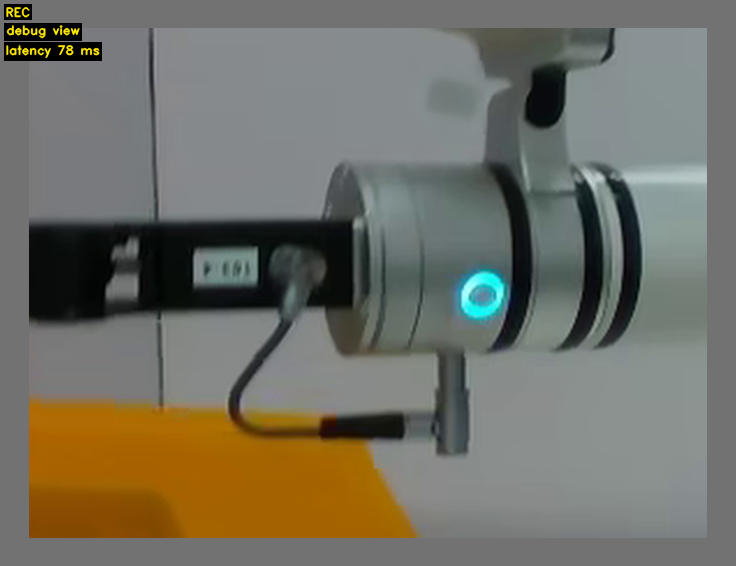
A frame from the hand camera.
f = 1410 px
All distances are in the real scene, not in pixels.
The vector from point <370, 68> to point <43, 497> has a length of 45.4cm.
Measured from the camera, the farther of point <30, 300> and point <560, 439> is point <560, 439>.
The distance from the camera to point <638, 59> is 79.5cm.
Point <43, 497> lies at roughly 45.3cm from the camera.
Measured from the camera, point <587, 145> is 80.7cm away.
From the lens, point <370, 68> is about 84.8cm away.
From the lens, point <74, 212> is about 80.8cm away.
